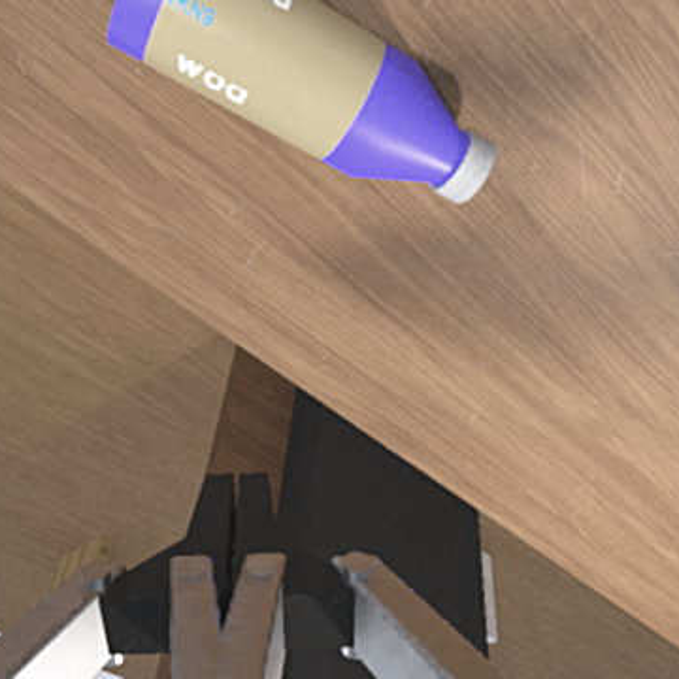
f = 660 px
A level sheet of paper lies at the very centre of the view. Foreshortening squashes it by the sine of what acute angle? 43°
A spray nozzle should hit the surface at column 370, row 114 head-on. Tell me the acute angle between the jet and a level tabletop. 65°
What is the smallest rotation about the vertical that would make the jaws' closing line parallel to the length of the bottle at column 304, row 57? 29°
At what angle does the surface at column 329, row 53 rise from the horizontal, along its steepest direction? 50°
